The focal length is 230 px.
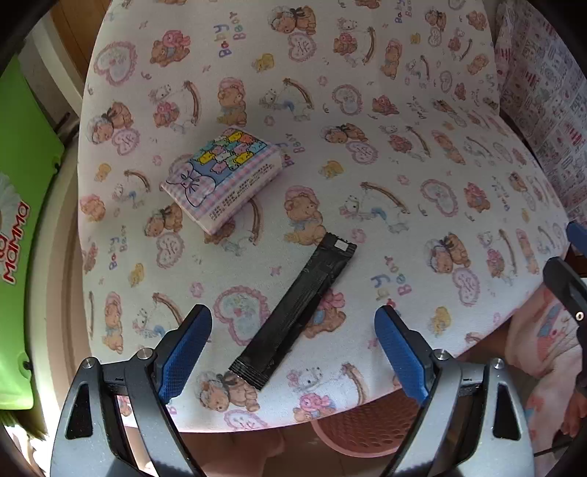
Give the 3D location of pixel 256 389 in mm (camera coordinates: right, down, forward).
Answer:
(-20, 82, 108)

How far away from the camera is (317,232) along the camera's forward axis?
14.4cm

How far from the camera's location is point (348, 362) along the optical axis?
0.112m

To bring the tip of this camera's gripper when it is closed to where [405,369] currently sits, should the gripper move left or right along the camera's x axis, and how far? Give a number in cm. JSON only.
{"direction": "right", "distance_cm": 4.6}

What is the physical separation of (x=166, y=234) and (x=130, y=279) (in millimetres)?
47

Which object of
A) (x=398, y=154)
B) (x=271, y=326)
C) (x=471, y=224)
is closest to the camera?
(x=271, y=326)

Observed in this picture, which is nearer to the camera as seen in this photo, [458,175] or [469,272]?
[469,272]

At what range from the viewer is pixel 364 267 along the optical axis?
5.24 inches

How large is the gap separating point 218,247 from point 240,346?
6.6 centimetres

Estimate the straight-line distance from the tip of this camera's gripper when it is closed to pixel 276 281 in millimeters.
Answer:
16

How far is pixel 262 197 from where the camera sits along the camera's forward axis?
15.8 centimetres

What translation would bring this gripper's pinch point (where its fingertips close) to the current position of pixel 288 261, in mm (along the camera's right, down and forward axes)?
(-2, -25, 8)

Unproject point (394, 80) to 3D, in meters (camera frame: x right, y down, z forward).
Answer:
(0.112, -0.179, 0.177)

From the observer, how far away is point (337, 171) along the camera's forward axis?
163mm

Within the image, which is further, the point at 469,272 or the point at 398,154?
the point at 398,154

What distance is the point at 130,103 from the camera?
114mm

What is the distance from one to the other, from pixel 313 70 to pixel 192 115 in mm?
114

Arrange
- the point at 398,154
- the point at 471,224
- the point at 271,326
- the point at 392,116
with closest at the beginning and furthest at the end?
the point at 271,326 < the point at 471,224 < the point at 398,154 < the point at 392,116

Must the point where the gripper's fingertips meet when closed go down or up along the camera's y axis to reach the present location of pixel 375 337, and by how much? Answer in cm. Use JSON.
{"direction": "down", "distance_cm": 1.9}

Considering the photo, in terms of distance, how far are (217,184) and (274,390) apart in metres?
0.126

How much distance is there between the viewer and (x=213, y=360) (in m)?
0.116

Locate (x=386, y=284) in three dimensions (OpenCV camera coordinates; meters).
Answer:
(0.058, 0.024, 0.128)

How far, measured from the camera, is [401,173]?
0.524ft

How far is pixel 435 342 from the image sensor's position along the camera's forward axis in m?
0.109

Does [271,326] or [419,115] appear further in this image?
[419,115]

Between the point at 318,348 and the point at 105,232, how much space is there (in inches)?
8.22

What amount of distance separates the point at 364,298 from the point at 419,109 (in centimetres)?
22.6
